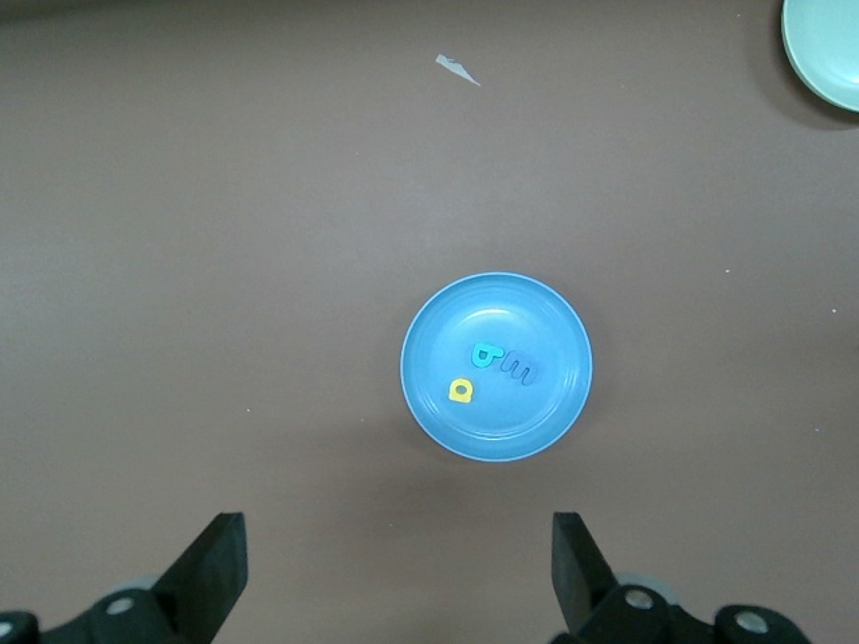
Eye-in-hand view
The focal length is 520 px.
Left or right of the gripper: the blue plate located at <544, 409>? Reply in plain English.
I'd say right.
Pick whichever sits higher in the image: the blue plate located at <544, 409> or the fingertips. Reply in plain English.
The blue plate located at <544, 409> is higher in the image.
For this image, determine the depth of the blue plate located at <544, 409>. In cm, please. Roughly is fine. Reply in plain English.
55cm from the camera.
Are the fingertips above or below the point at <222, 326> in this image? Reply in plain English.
In the image, the fingertips are below the point at <222, 326>.
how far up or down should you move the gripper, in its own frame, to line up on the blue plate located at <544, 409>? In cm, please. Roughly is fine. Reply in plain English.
The gripper should go 6cm down.
